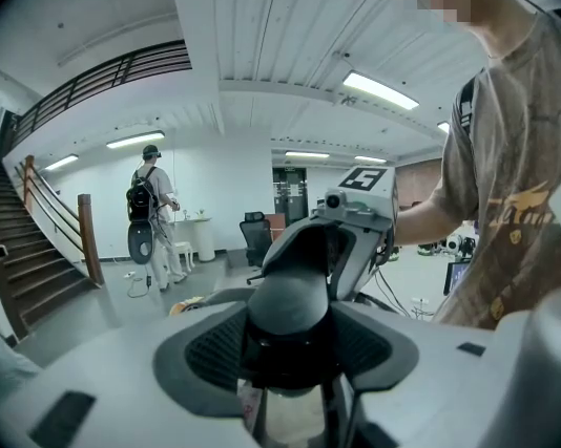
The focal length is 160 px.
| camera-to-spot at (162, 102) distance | 1.57 m |
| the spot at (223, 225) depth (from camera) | 3.01 m |
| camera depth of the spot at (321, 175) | 5.66 m |
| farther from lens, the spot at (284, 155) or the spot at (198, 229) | the spot at (284, 155) |
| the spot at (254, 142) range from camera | 3.01 m |
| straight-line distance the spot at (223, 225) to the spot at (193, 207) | 0.67 m |
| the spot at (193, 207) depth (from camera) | 2.83 m |
